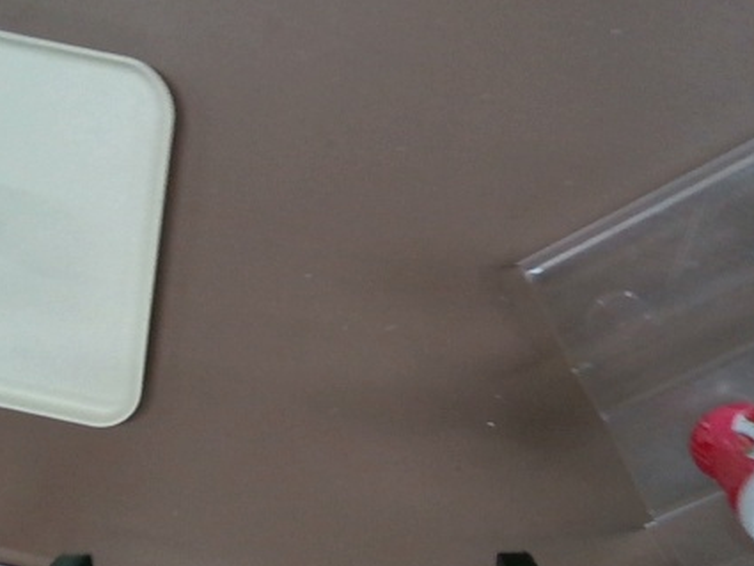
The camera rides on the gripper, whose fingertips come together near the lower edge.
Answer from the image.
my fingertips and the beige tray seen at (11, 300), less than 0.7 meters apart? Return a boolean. true
